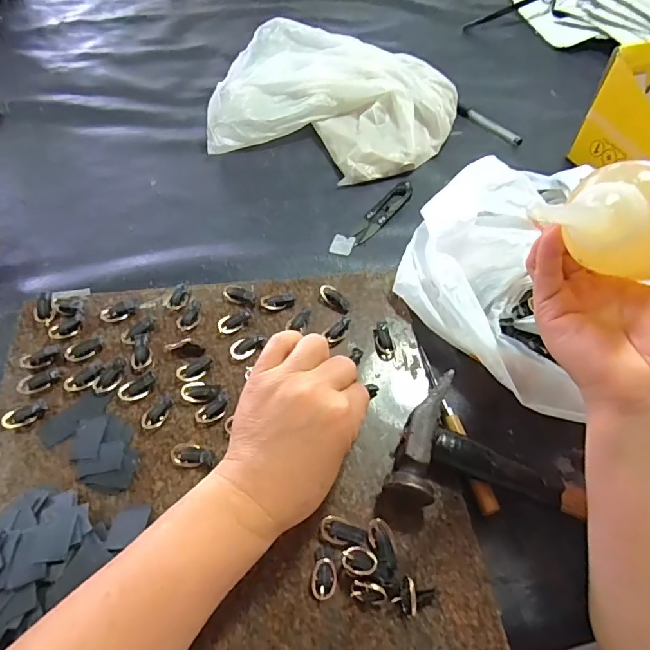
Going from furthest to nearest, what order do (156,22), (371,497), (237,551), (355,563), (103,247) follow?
(156,22) → (103,247) → (371,497) → (355,563) → (237,551)

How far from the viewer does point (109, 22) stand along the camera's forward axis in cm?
69.9

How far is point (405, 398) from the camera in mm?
319

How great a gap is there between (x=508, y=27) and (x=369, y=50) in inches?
13.40

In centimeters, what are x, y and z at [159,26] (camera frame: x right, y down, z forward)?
(-25.0, -45.1, 69.1)

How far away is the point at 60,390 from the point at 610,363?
0.335 metres

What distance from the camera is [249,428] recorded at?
23.5 centimetres

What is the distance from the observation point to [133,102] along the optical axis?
0.575m

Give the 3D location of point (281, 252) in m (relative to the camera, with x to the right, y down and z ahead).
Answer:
(-0.039, -0.065, 0.415)

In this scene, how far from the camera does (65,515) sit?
259mm

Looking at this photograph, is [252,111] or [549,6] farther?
[549,6]

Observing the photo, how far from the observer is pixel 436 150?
20.44 inches

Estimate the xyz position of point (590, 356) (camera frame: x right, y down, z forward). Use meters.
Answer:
(0.136, 0.016, 0.235)

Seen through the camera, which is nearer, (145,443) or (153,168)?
(145,443)

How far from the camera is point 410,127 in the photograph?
496 mm

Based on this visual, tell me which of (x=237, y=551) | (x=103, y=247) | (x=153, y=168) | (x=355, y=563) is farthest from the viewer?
(x=153, y=168)

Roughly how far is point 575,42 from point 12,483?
873 millimetres

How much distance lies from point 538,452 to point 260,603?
0.208m

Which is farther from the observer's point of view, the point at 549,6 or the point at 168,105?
the point at 549,6

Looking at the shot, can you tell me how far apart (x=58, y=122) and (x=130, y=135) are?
0.094 metres

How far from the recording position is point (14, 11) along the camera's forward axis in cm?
70.9

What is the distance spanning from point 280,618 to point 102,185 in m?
0.429

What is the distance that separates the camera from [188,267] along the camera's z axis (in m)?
0.399
